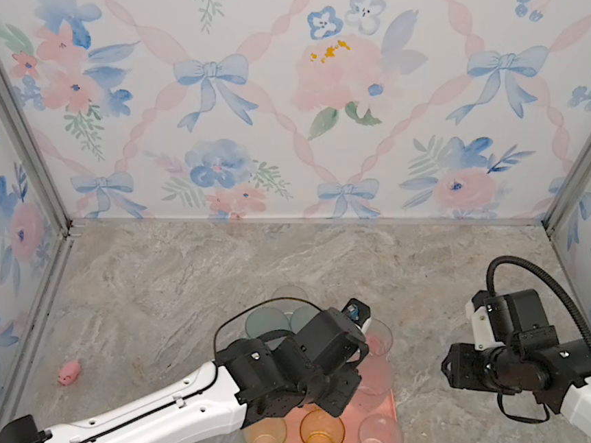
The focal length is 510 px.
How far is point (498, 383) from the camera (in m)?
0.693
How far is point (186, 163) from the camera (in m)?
1.162
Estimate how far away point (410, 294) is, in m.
1.117
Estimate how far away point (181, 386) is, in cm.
50.2
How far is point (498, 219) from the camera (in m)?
1.291
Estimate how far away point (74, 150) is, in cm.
112.9
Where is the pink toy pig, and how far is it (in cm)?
(67, 374), 95.6 cm
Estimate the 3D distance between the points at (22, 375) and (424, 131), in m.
0.962
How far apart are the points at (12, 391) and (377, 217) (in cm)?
90.0
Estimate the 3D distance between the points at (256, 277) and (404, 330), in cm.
33.9
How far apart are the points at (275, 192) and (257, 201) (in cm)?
5.2
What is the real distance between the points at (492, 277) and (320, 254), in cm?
51.3
